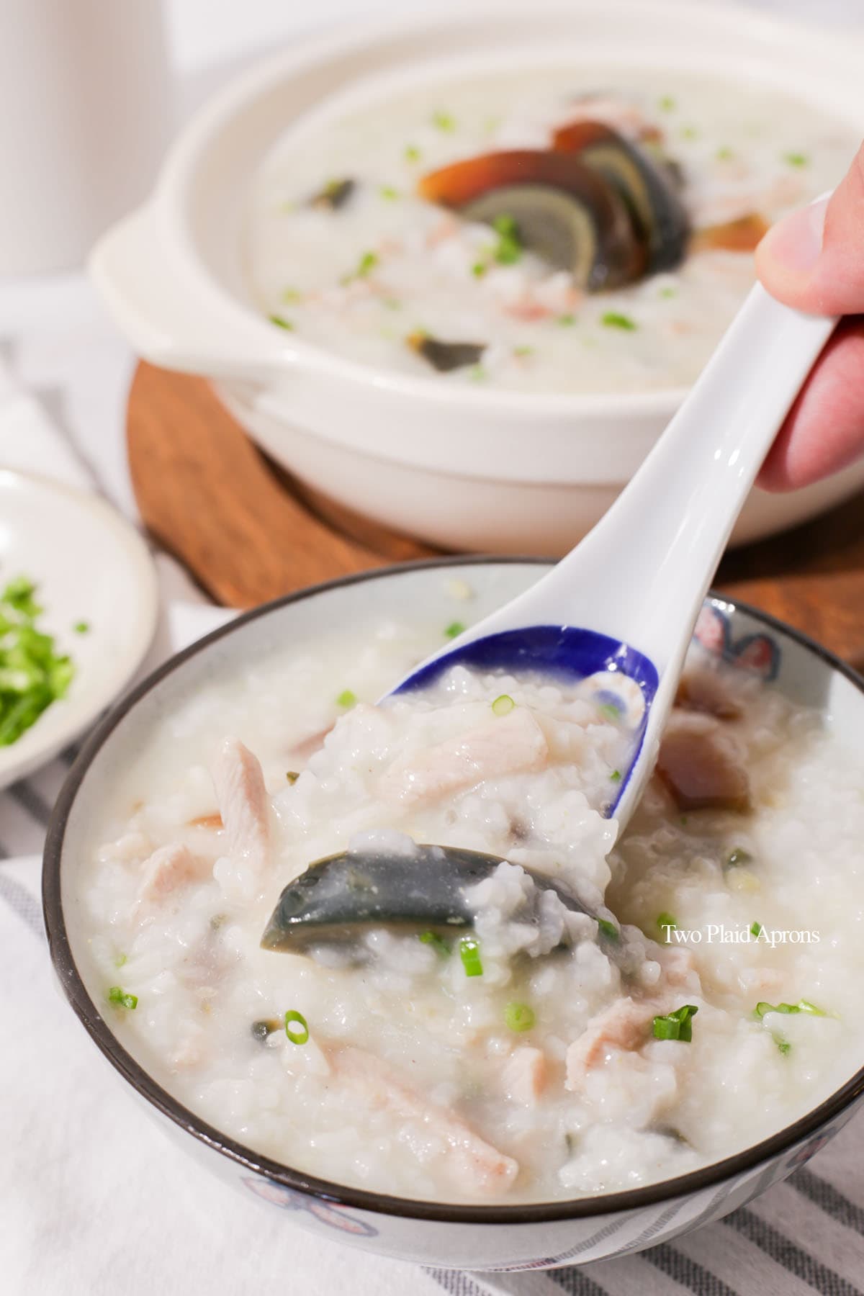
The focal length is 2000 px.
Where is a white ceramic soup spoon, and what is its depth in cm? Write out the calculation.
Location: (653, 544)
Opposite edges: (606, 813), (797, 311)
Size in pixels = √((797 - 606)² + (813 - 311)²) = 537 px
Real size ≈ 10.0 cm
Depth = focal length · real size / size in pixels = 2000 · 10.0 / 537 = 37.2 cm
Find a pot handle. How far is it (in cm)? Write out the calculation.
Location: (180, 310)
Opposite edges: (95, 248), (271, 377)
Size in pixels = √((271 - 95)² + (377 - 248)²) = 218 px
Real size ≈ 5.0 cm
Depth = focal length · real size / size in pixels = 2000 · 5.0 / 218 = 45.9 cm
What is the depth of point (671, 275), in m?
0.498
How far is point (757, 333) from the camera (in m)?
0.377
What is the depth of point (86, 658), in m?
0.446
